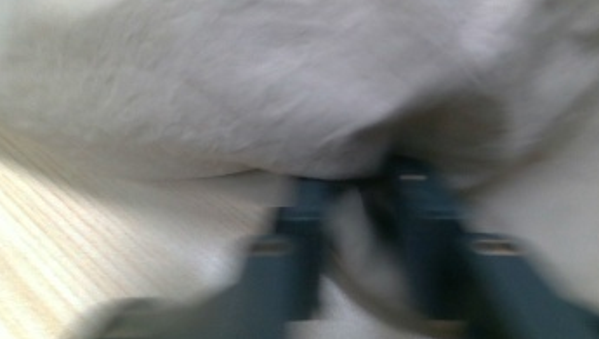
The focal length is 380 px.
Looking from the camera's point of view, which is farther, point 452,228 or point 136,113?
point 136,113

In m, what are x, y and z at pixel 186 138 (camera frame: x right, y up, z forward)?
(-0.030, 0.009, 0.105)

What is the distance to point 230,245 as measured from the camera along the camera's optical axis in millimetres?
96

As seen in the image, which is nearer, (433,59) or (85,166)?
(433,59)

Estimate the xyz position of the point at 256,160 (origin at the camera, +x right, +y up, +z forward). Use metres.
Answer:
(-0.011, 0.002, 0.102)

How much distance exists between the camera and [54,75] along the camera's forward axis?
114mm

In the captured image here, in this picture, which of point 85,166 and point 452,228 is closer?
point 452,228

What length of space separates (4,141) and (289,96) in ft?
0.328

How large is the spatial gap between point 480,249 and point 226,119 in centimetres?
6.6

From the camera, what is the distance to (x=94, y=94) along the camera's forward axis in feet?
0.364

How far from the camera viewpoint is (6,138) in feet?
0.424

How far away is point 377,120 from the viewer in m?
0.091

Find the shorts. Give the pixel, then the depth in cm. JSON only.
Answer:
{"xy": [263, 61], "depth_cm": 9.5}

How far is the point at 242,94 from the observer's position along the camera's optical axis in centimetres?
9.5

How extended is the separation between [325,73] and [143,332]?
6.6cm

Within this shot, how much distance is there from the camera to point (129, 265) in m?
0.092

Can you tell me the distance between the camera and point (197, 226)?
104mm

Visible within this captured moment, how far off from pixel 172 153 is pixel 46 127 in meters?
0.046
